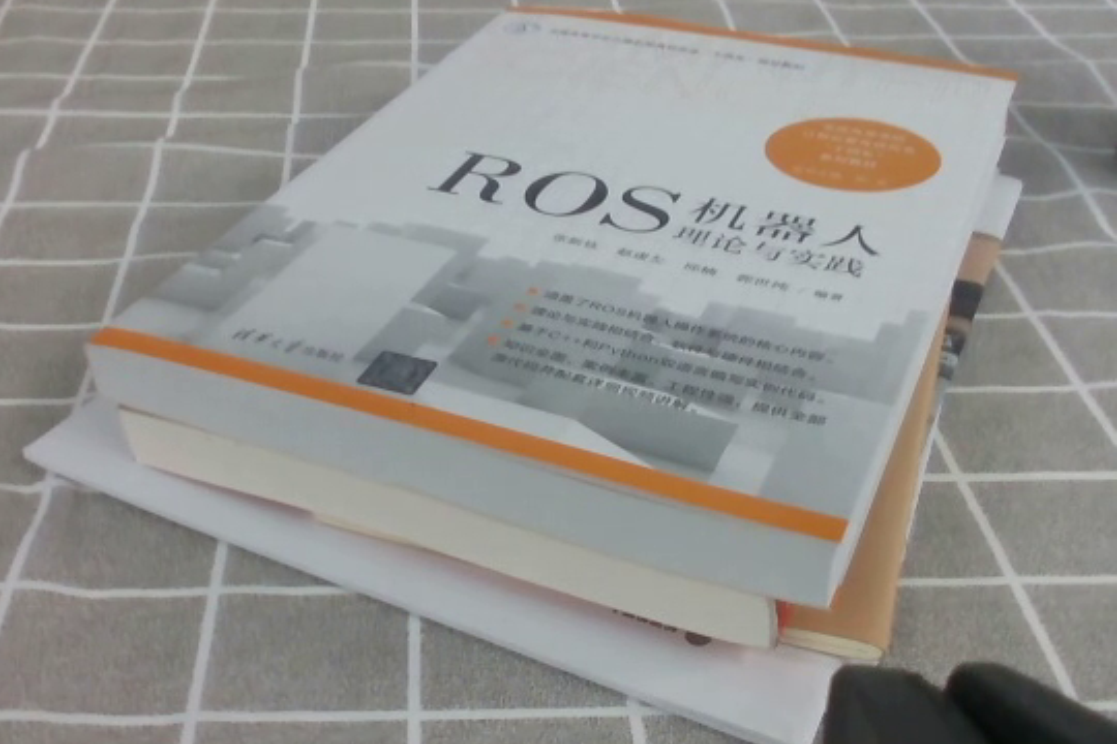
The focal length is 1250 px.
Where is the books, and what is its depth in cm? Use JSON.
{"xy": [582, 333], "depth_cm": 29.6}
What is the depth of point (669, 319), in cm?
29.9
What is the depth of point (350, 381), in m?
0.286
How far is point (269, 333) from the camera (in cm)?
30.4
